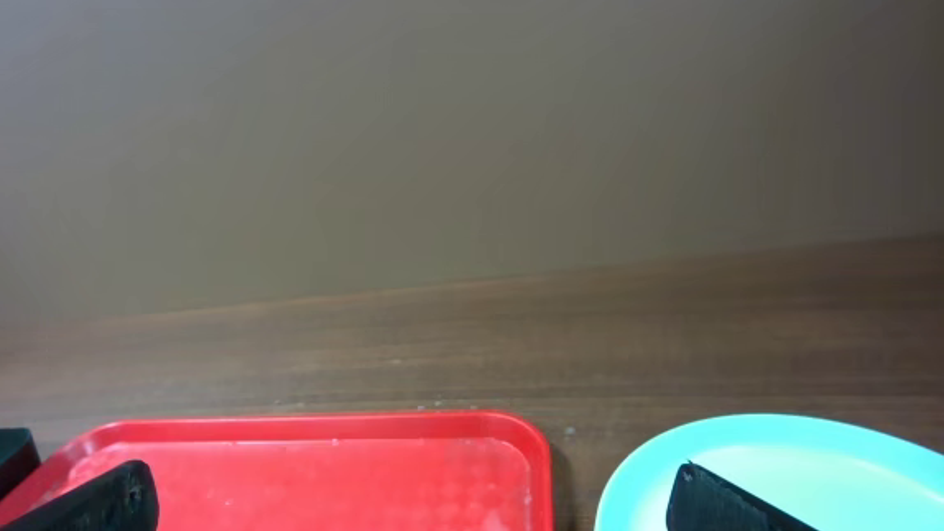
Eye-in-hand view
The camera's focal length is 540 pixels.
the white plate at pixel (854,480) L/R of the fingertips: right
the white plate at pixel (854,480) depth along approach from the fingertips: 5.6 inches
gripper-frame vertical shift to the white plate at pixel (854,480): down by 5.4 inches
